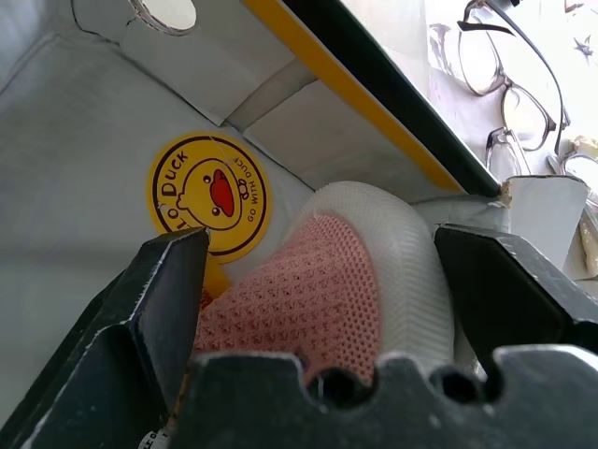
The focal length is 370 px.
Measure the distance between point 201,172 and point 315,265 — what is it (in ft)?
0.174

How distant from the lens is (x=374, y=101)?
0.318 ft

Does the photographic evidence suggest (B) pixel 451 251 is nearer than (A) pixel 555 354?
No

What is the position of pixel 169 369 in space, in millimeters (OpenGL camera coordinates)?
(-23, -27, -67)

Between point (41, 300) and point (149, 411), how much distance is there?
50 mm

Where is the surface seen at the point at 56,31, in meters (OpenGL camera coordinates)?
(-0.067, 0.054, -0.103)

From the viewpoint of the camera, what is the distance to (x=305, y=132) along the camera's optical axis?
11.9 cm

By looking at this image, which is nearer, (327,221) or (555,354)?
(555,354)

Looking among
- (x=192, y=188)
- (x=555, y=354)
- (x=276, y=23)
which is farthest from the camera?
(x=192, y=188)

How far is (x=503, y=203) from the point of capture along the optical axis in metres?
0.103

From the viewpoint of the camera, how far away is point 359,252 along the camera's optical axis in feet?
0.313

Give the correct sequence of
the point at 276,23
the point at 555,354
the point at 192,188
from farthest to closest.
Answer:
the point at 192,188, the point at 276,23, the point at 555,354

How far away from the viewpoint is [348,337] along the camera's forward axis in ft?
0.287

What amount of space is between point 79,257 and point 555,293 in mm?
108

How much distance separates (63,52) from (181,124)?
0.122 feet

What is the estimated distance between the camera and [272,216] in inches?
5.41

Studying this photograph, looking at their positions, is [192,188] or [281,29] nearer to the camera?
[281,29]

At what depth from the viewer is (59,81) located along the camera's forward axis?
102 millimetres

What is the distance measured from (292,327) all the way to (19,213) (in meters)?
0.076

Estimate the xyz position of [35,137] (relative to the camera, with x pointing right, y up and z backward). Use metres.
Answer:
(-0.069, 0.023, -0.097)

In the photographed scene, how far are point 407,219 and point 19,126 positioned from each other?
0.106m

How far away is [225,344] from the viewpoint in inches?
3.73

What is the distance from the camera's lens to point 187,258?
8.4 centimetres
